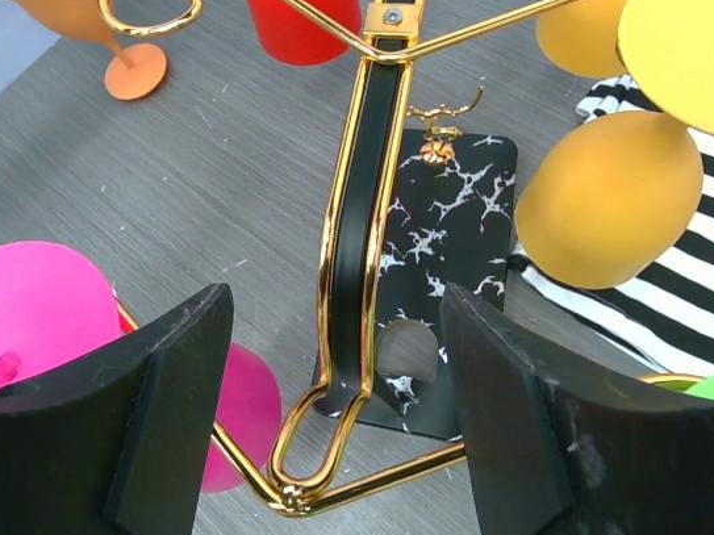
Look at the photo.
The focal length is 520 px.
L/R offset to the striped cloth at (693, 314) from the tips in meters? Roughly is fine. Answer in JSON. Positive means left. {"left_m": -0.27}
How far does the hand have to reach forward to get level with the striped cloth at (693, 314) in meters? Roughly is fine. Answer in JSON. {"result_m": 0.12}
